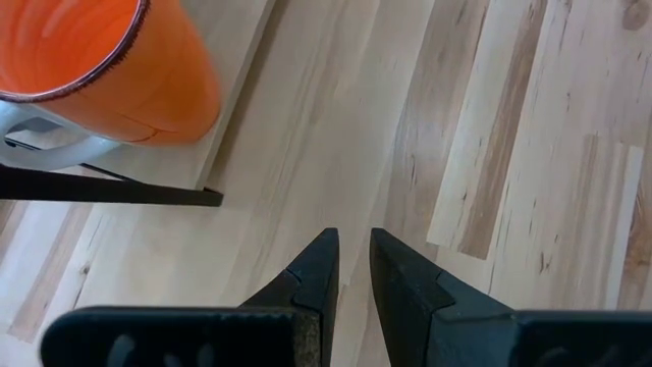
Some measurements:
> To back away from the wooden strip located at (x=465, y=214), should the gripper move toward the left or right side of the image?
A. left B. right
A.
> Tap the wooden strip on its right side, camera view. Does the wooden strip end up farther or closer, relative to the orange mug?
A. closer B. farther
A.
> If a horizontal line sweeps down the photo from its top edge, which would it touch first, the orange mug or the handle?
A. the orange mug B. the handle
A.
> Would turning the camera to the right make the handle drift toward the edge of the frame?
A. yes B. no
A.
